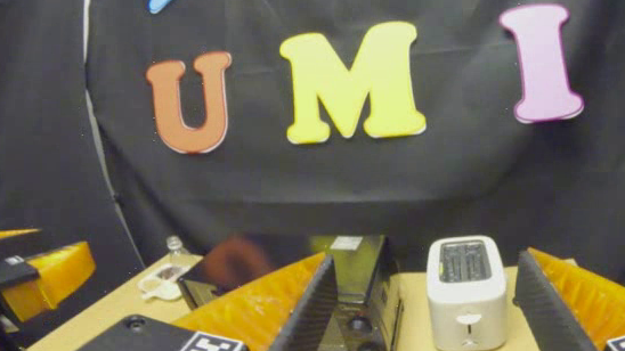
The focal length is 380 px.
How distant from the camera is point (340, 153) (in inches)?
35.18

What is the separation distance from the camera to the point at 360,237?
0.63m

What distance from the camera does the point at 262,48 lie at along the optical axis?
0.90 meters

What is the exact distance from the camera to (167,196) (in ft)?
3.69

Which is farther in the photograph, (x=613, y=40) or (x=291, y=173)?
(x=291, y=173)

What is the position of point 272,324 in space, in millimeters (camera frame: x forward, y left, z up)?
(106, 15, -53)

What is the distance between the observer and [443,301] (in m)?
0.47

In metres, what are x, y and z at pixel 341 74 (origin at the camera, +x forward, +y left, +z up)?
(0.844, -0.064, 0.270)

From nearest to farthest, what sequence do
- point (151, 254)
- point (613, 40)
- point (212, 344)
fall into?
point (212, 344) < point (613, 40) < point (151, 254)

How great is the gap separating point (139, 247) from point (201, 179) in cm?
49.2

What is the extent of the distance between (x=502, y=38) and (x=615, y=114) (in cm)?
33.8

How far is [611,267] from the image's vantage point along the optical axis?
0.69 meters

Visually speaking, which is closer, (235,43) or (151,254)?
(235,43)

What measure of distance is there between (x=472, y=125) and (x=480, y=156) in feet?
0.27

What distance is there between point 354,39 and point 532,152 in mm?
514

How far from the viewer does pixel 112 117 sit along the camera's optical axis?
111.7 centimetres

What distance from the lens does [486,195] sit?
2.538 ft

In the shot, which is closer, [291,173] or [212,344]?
[212,344]

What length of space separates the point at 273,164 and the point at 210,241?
374 millimetres

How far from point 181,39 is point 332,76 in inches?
19.29

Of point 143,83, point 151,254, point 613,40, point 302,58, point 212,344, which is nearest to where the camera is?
point 212,344

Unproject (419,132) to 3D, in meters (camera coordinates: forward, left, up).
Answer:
(0.805, -0.241, 0.109)

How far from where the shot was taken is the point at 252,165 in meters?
0.99
